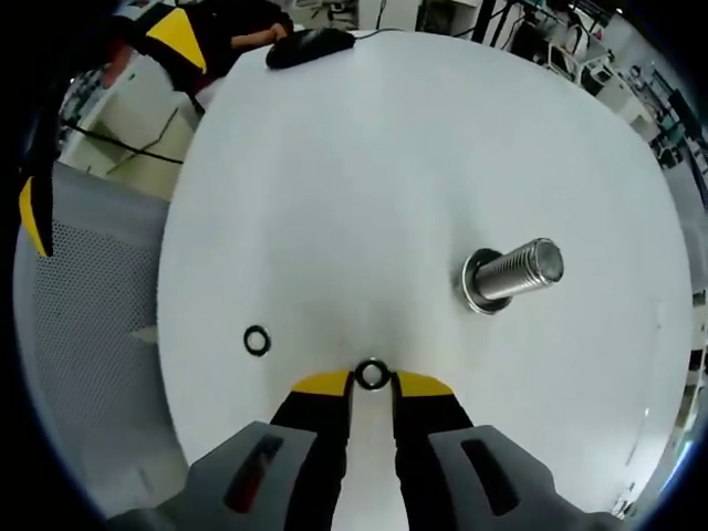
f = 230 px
<question>What's the depth to the spot at pixel (302,365)?
(A) 12.2 centimetres
(B) 21.6 centimetres</question>
<answer>A</answer>
<question>Camera distance of the spot at pixel (518,126)?
(A) 15.7 centimetres
(B) 28.0 centimetres
(C) 8.8 centimetres
(D) 4.9 centimetres</question>
<answer>A</answer>
<question>Is the spot at pixel (467,289) in front of the spot at pixel (510,269), as seen from the camera?
(A) No
(B) Yes</question>
<answer>A</answer>
<question>I'm wondering how far the spot at pixel (451,366) is from the spot at pixel (518,126).
(A) 31.2 centimetres
(B) 22.1 centimetres</question>
<answer>B</answer>
<question>What's the distance to the spot at pixel (486,267) from the camera position?
(A) 10.4 centimetres
(B) 19.2 centimetres</question>
<answer>A</answer>
<question>Can you tell how far the spot at pixel (451,366) is from the camera?
(A) 12.0 centimetres
(B) 5.5 centimetres
(C) 2.6 centimetres</question>
<answer>A</answer>
<question>Camera-to-spot at pixel (475,216) range?
(A) 82.6 centimetres
(B) 45.5 centimetres
(C) 25.0 centimetres
(D) 13.8 centimetres</question>
<answer>D</answer>
